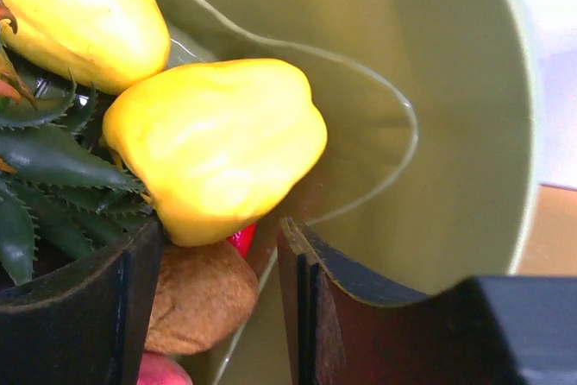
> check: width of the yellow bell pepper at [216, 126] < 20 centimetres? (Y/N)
Y
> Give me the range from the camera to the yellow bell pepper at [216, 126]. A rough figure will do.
~13 centimetres
